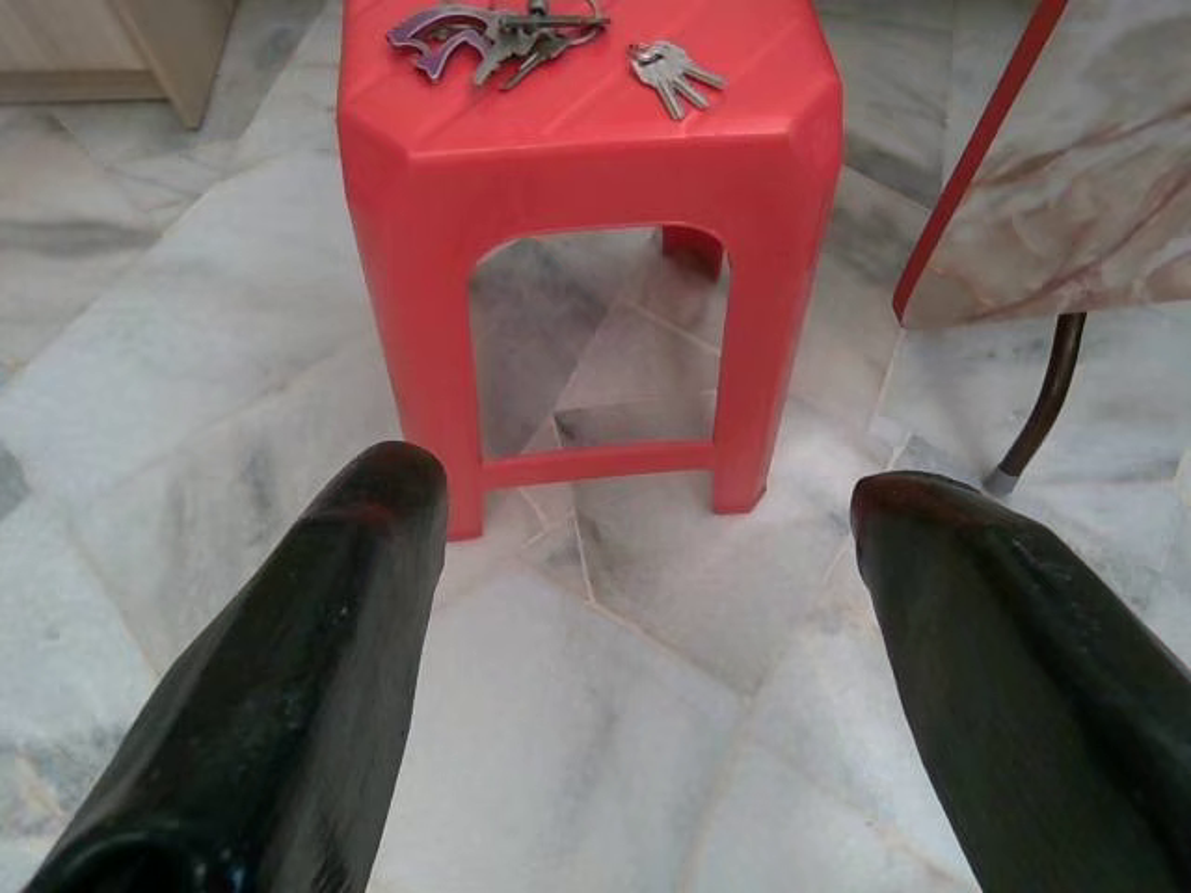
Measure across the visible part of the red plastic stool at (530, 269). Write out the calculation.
Real size ≈ 26.0 cm
Edge pixels: (365, 269), (812, 269)
Size in the image = 812 - 365 = 447 px
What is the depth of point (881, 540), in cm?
9.7
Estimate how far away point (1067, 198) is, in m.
0.45
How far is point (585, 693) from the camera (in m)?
0.67
